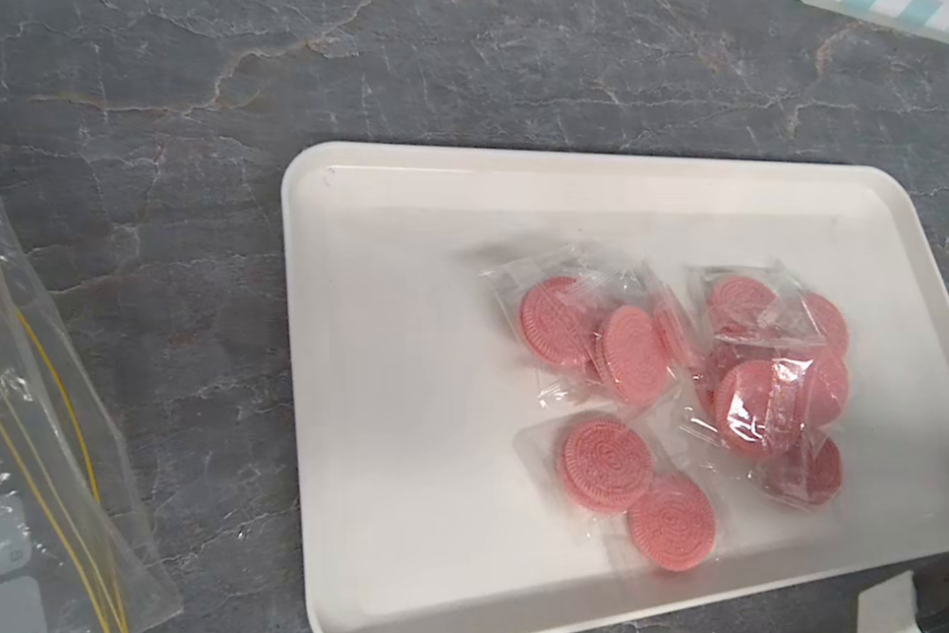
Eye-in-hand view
Can you tell whether the white tray is broader than 44 cm? Nope
What's the depth of the white tray in this frame? Tell me briefly. Around 29.0 cm.
